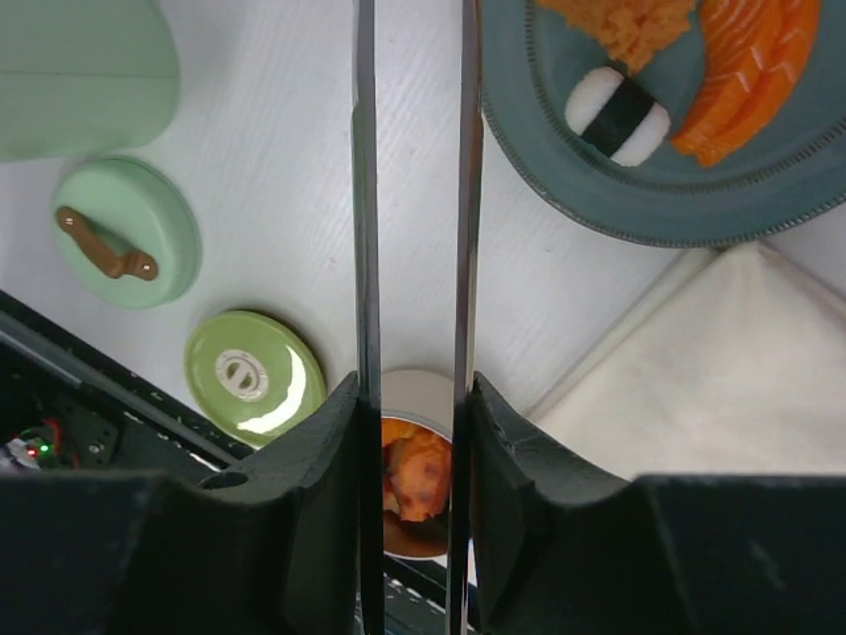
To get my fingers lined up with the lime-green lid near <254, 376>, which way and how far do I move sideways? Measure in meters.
My estimate is 0.124 m to the left.

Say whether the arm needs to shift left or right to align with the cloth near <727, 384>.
I'd say right.

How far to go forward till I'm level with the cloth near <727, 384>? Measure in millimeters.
76 mm or so.

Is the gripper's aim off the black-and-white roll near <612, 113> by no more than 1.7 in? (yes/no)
no

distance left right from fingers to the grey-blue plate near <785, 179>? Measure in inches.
Something like 7.1 in to the right.

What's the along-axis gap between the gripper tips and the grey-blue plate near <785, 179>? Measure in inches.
I'd say 5.1 in.

